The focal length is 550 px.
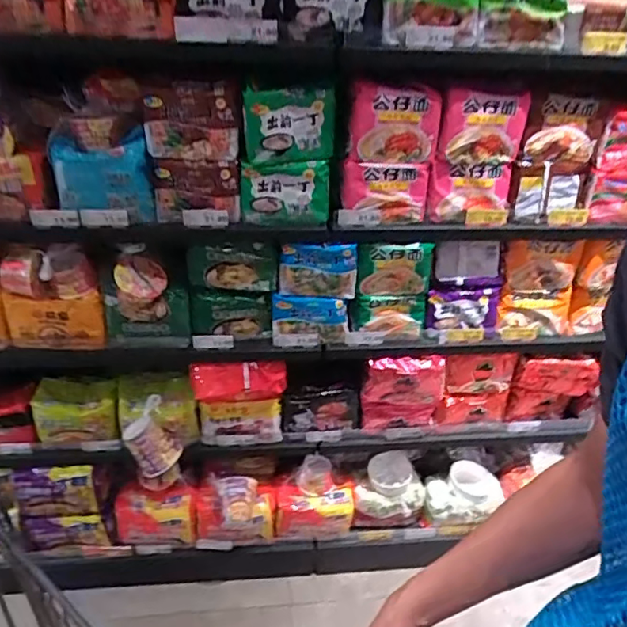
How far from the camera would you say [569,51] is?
1.013 metres

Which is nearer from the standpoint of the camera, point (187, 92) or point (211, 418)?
point (187, 92)

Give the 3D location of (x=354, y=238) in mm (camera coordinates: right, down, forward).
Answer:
(85, -156, 1136)

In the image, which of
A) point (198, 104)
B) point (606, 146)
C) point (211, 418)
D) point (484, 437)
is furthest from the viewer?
point (484, 437)

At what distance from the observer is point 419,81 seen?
991mm

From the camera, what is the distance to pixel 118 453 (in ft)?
4.475

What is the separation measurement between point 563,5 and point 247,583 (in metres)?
1.564

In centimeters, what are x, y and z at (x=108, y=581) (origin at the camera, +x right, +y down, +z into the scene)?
(-56.8, 74.3, 151.4)

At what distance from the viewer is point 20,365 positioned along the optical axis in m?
1.239

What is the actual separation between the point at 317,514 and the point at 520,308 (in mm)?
752

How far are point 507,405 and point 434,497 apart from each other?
13.41 inches

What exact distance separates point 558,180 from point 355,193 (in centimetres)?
42.2

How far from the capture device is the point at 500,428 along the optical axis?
57.41 inches

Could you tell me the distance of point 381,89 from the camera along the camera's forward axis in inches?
38.77

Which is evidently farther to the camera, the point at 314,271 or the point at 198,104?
the point at 314,271

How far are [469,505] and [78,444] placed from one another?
1042 millimetres

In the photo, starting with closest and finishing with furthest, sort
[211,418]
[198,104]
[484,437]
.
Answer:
[198,104] < [211,418] < [484,437]

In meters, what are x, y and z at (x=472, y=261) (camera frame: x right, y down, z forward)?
(0.355, -0.116, 1.221)

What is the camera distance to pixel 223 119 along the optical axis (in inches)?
41.08

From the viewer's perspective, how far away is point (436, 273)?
4.009ft

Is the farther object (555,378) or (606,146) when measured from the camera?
(555,378)

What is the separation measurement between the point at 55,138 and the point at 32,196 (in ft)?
0.421

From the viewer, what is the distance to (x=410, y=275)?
3.956ft
